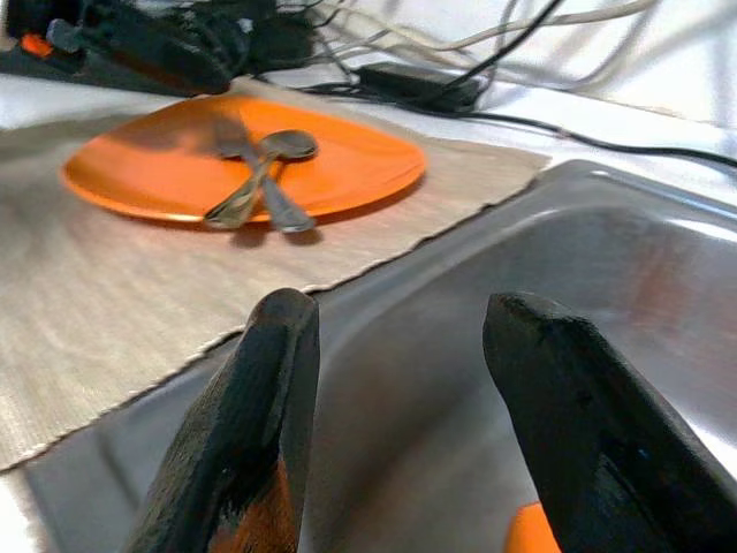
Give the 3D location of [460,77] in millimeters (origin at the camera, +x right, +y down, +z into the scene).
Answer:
(94, -189, 452)

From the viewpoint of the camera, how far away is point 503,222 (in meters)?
0.289

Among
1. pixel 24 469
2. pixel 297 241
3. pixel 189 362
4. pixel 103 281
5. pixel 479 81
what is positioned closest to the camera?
pixel 24 469

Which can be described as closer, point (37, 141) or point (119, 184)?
point (119, 184)

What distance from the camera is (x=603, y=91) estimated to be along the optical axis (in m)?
0.423

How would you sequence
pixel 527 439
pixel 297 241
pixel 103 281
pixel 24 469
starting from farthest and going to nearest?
1. pixel 297 241
2. pixel 103 281
3. pixel 24 469
4. pixel 527 439

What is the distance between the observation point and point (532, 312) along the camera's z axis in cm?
8.5

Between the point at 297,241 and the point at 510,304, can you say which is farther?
the point at 297,241

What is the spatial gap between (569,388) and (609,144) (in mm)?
412

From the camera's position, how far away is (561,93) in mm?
447

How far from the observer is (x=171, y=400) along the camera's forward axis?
0.155 m

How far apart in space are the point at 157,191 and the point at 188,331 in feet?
0.418

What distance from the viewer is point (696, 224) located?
0.309 metres

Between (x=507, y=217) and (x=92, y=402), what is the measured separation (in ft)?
0.793

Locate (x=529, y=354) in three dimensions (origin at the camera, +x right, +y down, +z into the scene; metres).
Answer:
(0.030, 0.015, 0.083)

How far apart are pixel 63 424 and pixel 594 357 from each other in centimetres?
14.8

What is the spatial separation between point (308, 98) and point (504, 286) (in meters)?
0.285

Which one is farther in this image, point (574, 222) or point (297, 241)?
point (574, 222)

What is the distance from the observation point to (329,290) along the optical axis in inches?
8.23

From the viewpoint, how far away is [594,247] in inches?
12.88

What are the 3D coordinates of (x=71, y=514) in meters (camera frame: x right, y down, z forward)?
(-0.076, 0.064, 0.121)

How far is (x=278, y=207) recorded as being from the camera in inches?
9.54

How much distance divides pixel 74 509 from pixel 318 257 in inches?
5.40
